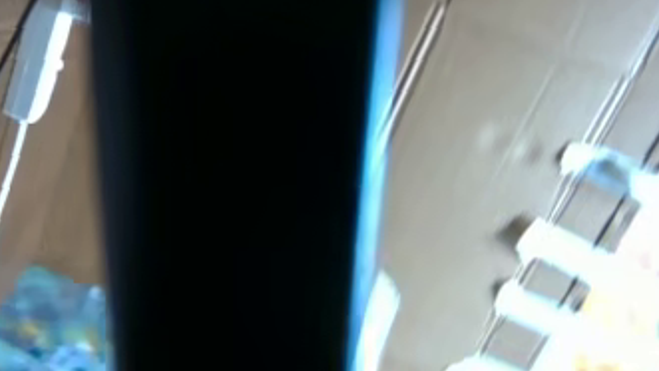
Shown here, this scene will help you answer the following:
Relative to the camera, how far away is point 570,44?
99.2cm

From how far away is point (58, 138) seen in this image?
793 mm

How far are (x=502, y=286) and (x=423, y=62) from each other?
1.325 ft

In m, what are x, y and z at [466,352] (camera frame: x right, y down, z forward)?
(0.229, 0.284, 1.163)

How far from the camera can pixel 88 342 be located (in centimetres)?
105.2

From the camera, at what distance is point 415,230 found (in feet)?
3.505

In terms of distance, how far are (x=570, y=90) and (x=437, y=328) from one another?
0.437 meters

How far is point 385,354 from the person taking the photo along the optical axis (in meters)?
1.141

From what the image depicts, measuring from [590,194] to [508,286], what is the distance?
19.4 cm

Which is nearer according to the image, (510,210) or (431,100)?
(431,100)

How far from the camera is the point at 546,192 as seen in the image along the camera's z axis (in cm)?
107.2

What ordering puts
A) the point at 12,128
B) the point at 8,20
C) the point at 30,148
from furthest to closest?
the point at 30,148, the point at 12,128, the point at 8,20

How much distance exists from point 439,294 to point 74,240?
1.976 ft

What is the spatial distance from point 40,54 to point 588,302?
3.209ft

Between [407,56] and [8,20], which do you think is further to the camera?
[407,56]

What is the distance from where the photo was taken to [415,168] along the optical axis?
103.1 cm

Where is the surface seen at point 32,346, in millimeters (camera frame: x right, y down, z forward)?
(-499, 271, 1037)

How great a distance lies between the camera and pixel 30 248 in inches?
34.66

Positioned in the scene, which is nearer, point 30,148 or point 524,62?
point 30,148

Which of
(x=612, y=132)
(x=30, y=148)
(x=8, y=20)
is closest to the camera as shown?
(x=8, y=20)

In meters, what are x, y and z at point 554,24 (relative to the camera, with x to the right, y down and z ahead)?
(0.319, -0.232, 0.980)

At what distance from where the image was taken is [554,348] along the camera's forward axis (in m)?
1.181

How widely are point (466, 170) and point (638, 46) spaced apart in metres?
0.299
